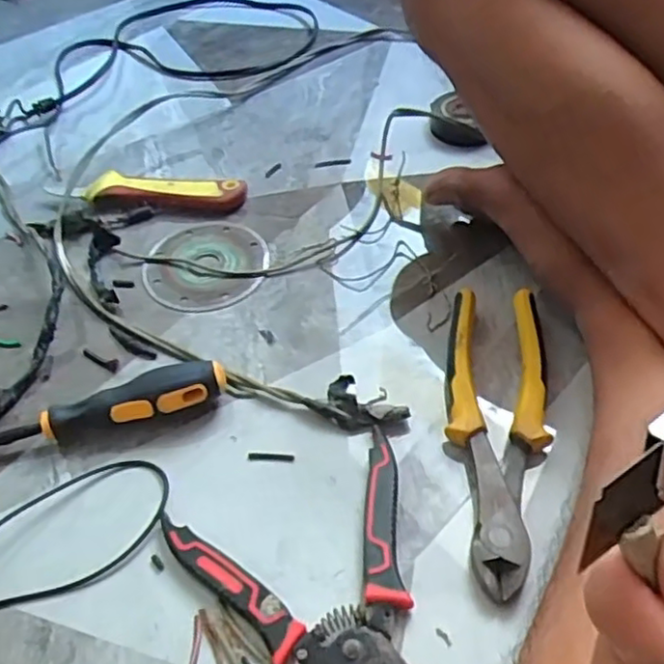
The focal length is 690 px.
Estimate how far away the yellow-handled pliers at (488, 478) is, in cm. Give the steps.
Opposite edges: (516, 292), (514, 599)
Real size parallel to the image plane: about 17.9 cm
Size in pixels = sqrt((516 - 514)^2 + (599 - 292)^2) = 307 px
Distance = focal length * real size / size in pixels = 690 * 17.9 / 307 = 40.2 cm
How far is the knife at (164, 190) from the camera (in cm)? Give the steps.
Opposite edges: (87, 187), (246, 198)
Real size parallel to the image plane: about 12.9 cm
Size in pixels = sqrt((246 - 87)^2 + (198 - 187)^2) = 159 px
Distance = focal length * real size / size in pixels = 690 * 12.9 / 159 = 56.0 cm
